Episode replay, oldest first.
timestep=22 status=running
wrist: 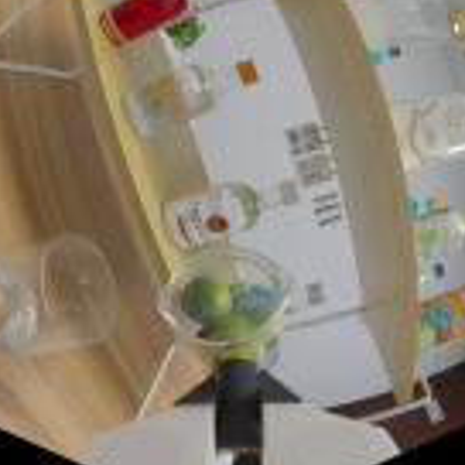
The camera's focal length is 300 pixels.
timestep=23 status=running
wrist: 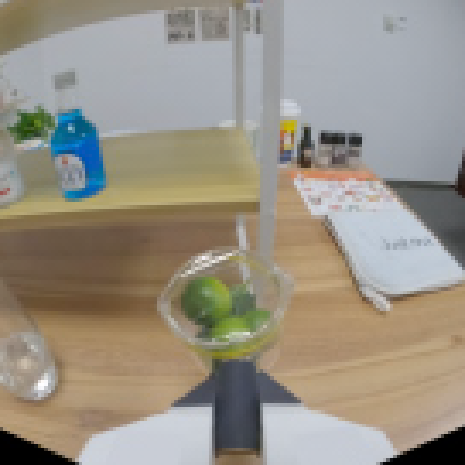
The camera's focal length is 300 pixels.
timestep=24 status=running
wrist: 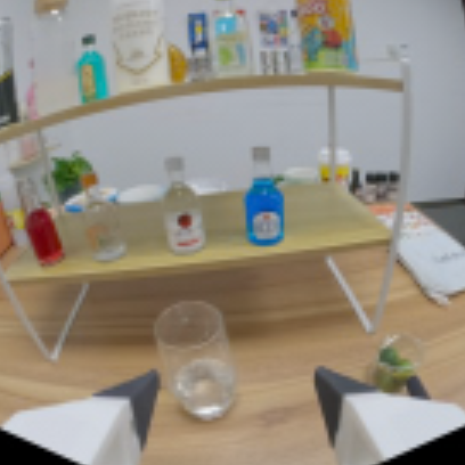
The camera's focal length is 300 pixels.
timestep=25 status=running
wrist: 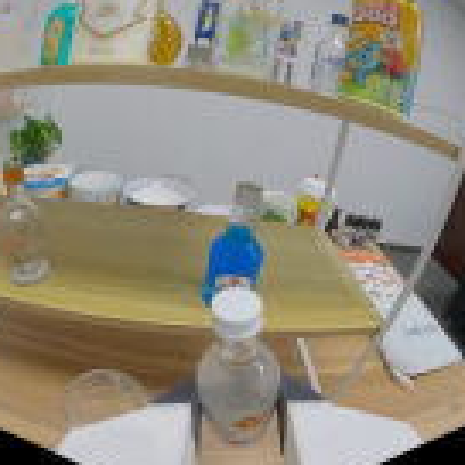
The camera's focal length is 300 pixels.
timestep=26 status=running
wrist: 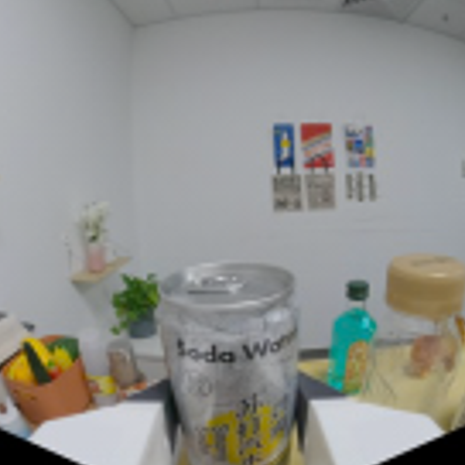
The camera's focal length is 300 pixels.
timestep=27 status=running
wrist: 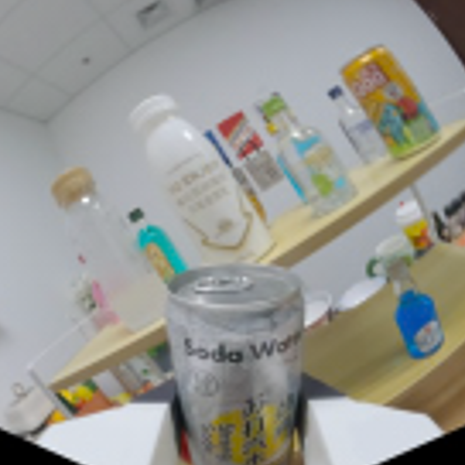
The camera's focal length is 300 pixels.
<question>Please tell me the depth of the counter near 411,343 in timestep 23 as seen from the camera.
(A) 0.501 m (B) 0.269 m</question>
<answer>(B)</answer>
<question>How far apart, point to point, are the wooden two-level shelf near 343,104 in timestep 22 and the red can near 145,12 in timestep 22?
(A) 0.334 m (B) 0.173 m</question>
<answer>(B)</answer>
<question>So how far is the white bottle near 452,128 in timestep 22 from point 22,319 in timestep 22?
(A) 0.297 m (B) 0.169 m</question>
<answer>(A)</answer>
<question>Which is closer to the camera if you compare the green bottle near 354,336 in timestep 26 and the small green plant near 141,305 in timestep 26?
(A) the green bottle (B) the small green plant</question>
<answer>(A)</answer>
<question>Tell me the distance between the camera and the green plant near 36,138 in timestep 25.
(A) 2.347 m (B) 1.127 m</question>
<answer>(B)</answer>
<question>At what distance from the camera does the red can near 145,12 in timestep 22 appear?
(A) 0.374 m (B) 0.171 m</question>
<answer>(B)</answer>
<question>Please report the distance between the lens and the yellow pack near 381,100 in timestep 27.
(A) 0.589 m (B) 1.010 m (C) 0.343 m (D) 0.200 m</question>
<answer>(D)</answer>
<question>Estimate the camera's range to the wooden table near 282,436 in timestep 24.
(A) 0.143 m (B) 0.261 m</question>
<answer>(B)</answer>
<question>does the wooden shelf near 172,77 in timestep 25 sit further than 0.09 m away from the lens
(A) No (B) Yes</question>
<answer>(B)</answer>
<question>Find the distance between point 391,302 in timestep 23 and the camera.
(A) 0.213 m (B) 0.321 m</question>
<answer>(B)</answer>
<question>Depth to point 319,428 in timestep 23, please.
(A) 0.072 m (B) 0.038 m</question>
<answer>(A)</answer>
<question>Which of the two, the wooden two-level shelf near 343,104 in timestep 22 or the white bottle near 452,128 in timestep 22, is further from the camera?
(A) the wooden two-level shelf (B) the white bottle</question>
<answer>(A)</answer>
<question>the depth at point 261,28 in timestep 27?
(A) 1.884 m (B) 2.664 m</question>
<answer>(A)</answer>
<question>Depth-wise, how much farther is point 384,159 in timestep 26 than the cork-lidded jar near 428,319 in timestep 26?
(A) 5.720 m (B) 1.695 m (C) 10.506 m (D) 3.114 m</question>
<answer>(B)</answer>
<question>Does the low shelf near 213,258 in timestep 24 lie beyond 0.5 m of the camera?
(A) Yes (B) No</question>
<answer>(B)</answer>
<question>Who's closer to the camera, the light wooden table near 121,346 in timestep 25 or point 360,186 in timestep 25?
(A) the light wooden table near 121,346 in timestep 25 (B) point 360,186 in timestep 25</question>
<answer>(A)</answer>
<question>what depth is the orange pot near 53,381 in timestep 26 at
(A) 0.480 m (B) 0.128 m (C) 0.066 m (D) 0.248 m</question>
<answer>(A)</answer>
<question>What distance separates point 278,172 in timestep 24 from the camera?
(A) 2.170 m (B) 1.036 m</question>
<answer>(A)</answer>
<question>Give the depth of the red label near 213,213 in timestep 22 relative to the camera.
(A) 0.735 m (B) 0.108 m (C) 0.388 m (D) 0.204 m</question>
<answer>(D)</answer>
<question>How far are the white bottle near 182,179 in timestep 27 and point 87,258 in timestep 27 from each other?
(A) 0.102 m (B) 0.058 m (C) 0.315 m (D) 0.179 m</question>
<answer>(A)</answer>
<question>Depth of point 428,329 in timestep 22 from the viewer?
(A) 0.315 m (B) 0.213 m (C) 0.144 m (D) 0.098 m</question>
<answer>(B)</answer>
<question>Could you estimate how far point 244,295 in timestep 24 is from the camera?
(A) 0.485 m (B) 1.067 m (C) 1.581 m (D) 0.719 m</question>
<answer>(A)</answer>
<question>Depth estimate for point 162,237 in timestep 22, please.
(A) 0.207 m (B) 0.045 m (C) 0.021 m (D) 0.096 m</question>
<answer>(A)</answer>
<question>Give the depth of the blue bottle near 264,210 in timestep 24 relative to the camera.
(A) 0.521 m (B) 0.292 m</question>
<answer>(B)</answer>
